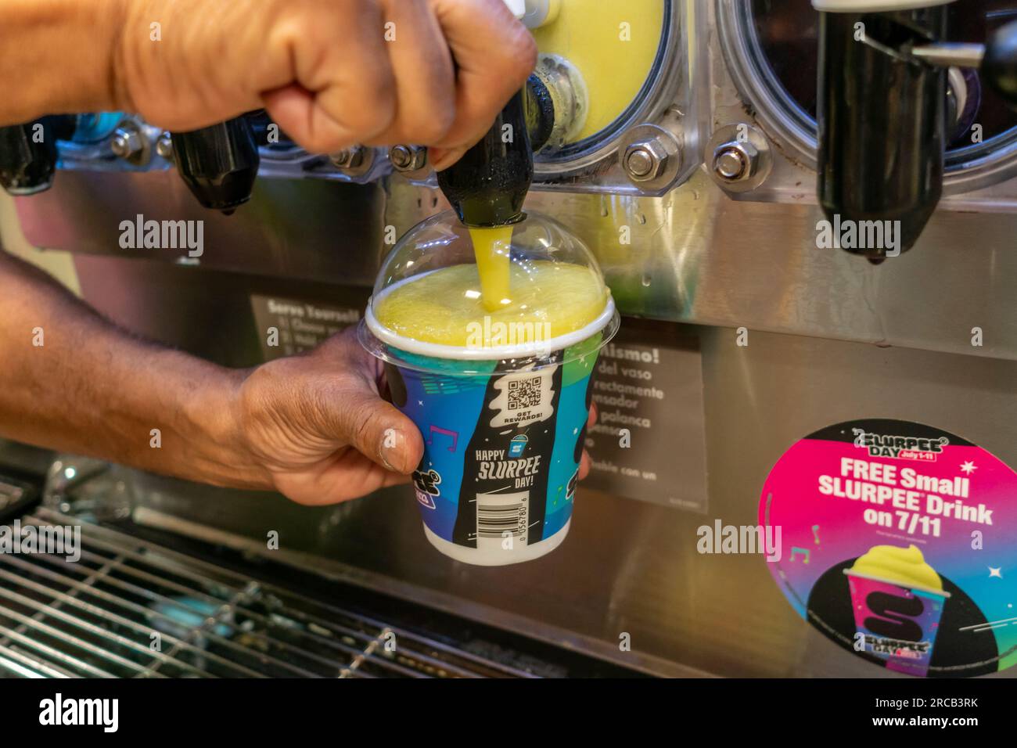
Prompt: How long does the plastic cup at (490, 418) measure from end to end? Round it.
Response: About 14 centimetres

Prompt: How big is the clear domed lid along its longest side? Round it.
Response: About 9 centimetres

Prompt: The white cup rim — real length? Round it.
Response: About 9 centimetres

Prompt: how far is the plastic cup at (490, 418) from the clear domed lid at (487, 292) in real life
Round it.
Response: About 5 centimetres

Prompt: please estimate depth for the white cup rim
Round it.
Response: About 57 centimetres

